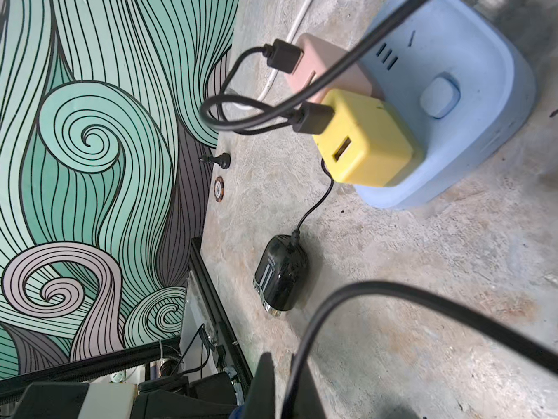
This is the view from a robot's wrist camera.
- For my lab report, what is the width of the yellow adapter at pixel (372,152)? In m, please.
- 0.051 meters
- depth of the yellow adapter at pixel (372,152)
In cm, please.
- 12.2 centimeters
